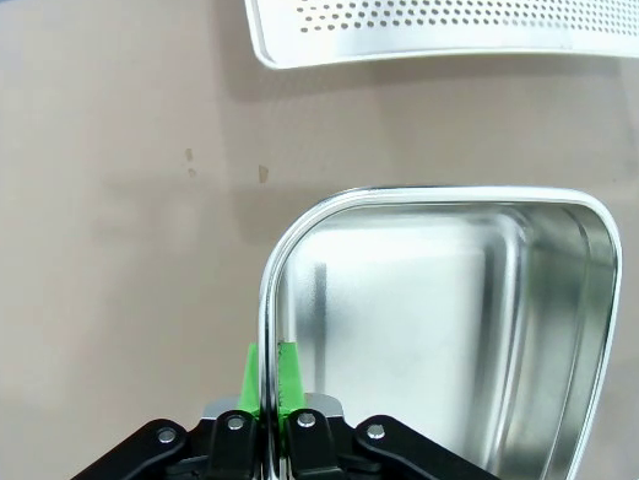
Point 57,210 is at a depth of 310 millimeters.
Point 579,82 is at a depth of 366 millimeters.
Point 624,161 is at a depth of 376 millimeters.
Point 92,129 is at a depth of 312 millimeters.
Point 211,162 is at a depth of 326 millimeters.
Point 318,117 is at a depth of 335 millimeters.
